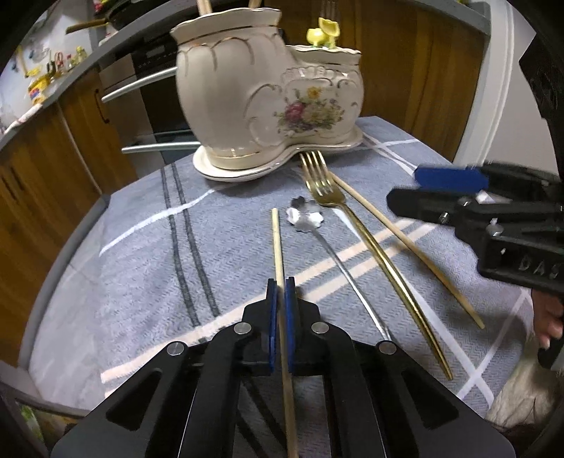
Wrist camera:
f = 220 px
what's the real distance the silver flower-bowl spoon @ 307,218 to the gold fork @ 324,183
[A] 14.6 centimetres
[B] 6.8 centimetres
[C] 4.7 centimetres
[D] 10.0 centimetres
C

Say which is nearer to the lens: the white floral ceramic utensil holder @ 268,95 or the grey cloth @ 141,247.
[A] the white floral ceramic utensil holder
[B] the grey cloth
A

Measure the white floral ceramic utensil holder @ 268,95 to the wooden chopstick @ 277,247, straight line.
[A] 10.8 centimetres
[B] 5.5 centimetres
A

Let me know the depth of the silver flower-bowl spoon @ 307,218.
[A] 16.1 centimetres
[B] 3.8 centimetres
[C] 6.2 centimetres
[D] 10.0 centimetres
A

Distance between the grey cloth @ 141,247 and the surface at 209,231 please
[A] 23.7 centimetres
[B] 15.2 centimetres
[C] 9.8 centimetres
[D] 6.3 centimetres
D

